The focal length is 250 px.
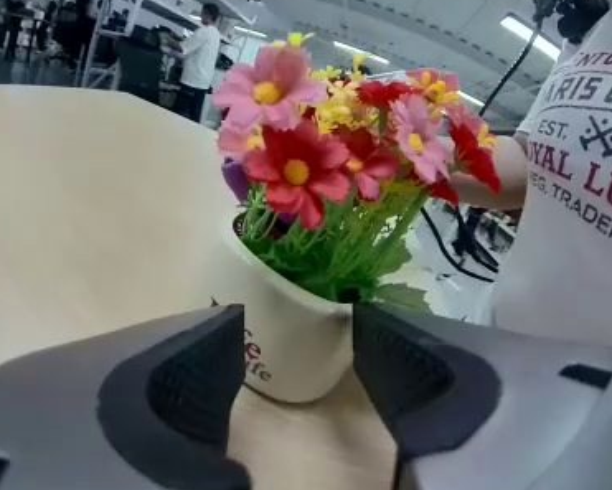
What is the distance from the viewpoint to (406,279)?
36.6 cm

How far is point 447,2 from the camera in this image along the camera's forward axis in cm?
193.6

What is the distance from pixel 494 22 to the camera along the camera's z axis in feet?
6.155

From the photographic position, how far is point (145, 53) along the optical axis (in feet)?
5.189

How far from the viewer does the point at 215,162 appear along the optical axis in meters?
0.452

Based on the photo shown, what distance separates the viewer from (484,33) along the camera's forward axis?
224.0cm

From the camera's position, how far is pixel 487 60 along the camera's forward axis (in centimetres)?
280.1

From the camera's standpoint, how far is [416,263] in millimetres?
434

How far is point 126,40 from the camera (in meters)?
1.357
